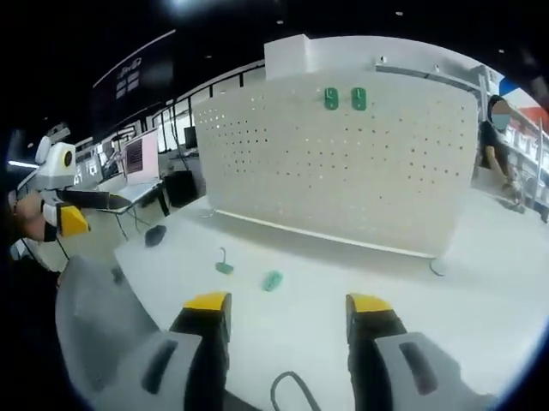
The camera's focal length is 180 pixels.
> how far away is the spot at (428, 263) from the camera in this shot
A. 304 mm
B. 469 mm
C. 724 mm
A. 304 mm
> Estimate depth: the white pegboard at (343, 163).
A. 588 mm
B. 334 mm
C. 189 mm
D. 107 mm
B. 334 mm
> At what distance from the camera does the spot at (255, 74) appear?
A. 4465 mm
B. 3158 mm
B. 3158 mm
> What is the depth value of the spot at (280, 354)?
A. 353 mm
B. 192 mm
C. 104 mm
B. 192 mm
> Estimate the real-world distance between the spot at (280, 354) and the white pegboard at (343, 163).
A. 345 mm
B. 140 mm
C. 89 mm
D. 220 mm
A. 345 mm
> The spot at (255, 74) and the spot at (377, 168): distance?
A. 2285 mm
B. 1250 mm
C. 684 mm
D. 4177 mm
D. 4177 mm
